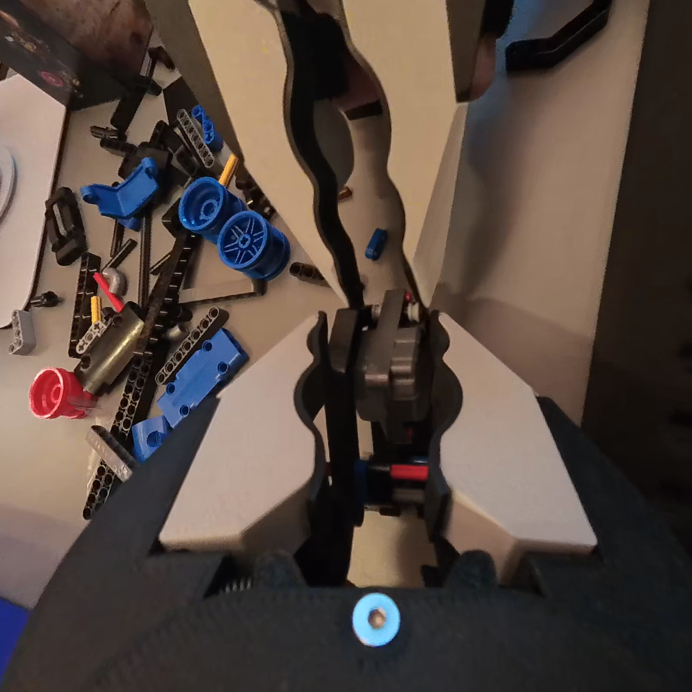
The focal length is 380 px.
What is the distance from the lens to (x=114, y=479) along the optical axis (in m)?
0.22

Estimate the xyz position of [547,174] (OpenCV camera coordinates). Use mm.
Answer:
(88, -74, 159)

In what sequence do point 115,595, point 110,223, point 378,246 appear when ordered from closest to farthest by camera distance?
1. point 115,595
2. point 378,246
3. point 110,223

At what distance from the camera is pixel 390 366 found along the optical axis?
0.397ft

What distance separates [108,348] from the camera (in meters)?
0.24

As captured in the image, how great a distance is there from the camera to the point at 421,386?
0.12m

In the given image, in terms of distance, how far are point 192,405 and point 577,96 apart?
0.771 ft

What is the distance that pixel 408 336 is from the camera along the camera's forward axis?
126mm

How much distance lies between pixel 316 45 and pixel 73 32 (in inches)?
9.06

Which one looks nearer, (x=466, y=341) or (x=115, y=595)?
(x=115, y=595)

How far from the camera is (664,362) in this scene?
11.4cm

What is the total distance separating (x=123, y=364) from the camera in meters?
0.24

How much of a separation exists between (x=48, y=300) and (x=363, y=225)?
0.23m

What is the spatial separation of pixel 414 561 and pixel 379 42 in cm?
17.7

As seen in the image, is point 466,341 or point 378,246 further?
point 378,246

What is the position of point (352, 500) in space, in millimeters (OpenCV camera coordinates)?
(3, 52, 125)

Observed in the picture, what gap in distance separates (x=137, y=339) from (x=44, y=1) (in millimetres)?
205

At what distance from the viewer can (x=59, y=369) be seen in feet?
0.79

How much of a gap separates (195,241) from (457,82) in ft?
0.60

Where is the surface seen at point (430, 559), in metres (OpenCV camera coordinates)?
(0.035, 0.088, 0.150)

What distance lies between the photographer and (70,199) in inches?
11.65

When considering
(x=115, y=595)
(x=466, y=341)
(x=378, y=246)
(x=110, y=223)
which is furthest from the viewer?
(x=110, y=223)
